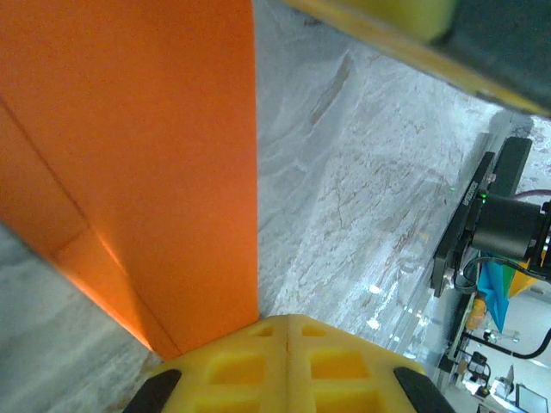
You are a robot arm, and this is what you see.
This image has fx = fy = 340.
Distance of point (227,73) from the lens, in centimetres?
I'd say 6.0cm.
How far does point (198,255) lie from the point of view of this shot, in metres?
Roughly 0.066m from the viewpoint.
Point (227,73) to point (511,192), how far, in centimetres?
54.9cm
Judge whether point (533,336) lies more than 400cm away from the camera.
nope
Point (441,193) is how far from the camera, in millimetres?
Roughly 250mm.
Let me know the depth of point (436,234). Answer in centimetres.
28.1cm.
